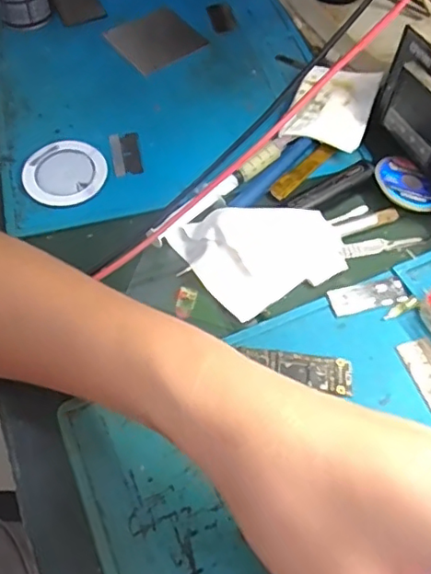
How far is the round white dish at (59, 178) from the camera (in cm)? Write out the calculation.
Edges: (21, 173), (108, 173)
True size ≈ 5.9 cm
Apparent size = 108 − 21 = 87 px
Focal length ≈ 560 px
Distance = focal length × true size ÷ apparent size = 560 × 5.9 ÷ 87 = 38.0 cm
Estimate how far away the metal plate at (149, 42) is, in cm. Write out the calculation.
Edges: (104, 35), (208, 43)
True size ≈ 8.7 cm
Apparent size = √((208 − 104)² + (43 − 35)²) = 104 px
Distance = focal length × true size ÷ apparent size = 560 × 8.7 ÷ 104 = 46.8 cm
